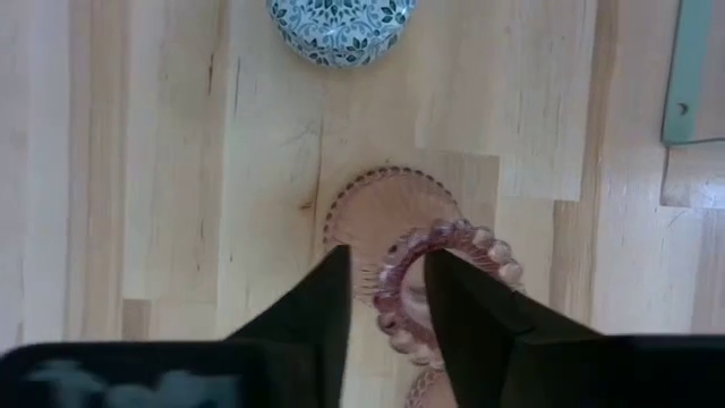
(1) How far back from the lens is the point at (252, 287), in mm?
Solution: ~179 mm
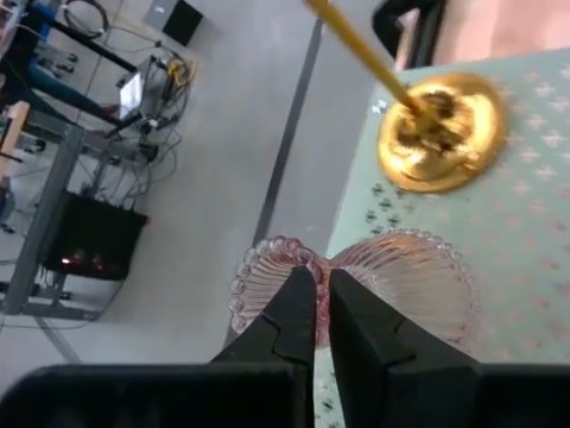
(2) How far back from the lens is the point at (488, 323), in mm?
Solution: ~165 mm
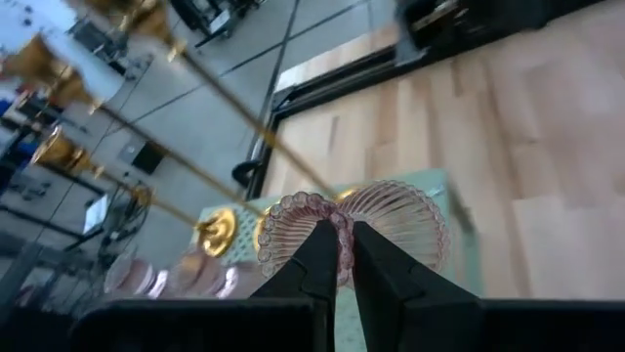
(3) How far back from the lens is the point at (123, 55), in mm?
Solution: ~4561 mm
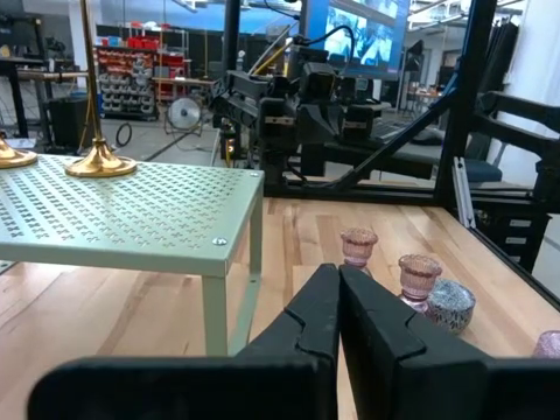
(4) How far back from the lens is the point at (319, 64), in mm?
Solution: ~543 mm
